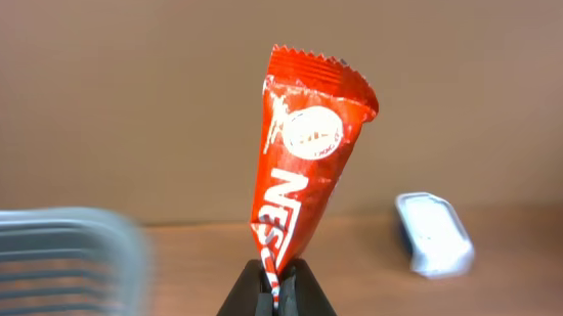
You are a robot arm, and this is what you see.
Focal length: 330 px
3D dist pixel (x=104, y=89) to the red sachet at pixel (x=304, y=169): 18.0 inches
3D dist pixel (x=120, y=180) to pixel (x=510, y=35): 25.8 inches
3D dist pixel (x=162, y=107) to pixel (x=533, y=48): 22.8 inches
3D dist pixel (x=216, y=301) to pixel (x=23, y=168): 14.4 inches
far object the red sachet at pixel (x=304, y=169) vs pixel (x=216, y=301): pixel (x=216, y=301)
pixel (x=23, y=168) depth: 20.0 inches
pixel (x=533, y=48) z-depth: 20.4 inches
